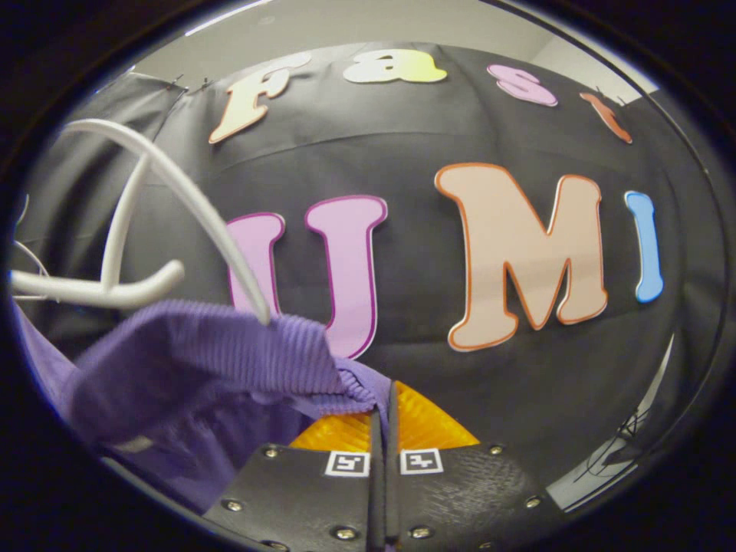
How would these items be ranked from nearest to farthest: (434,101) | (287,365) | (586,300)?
(287,365)
(586,300)
(434,101)

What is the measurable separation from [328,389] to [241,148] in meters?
0.50

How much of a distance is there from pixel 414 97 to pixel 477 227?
12.57 inches

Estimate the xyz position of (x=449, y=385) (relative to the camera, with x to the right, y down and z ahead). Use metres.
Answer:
(0.119, 0.184, 0.318)

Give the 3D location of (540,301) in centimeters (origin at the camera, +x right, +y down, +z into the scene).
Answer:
(25.8, 4.2, 30.2)

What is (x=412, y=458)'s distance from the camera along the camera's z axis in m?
0.06

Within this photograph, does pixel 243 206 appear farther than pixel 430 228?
Yes

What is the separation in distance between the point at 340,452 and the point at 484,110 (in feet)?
1.82

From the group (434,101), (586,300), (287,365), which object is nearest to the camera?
(287,365)

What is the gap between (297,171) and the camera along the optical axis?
0.35 m

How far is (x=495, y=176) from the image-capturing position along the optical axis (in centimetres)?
29.1

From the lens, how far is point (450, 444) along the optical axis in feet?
0.23

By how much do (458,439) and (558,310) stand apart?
0.35 m

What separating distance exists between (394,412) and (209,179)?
1.718 feet

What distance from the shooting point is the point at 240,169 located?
0.37 meters

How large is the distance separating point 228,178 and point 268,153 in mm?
94

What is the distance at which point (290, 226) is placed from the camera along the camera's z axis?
36.1 centimetres

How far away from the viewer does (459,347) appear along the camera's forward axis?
1.040ft

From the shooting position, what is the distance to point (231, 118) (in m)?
0.39

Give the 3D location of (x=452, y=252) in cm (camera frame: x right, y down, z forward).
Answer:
(11.4, -3.6, 31.6)

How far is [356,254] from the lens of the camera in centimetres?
33.5

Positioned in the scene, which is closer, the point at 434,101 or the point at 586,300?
the point at 586,300
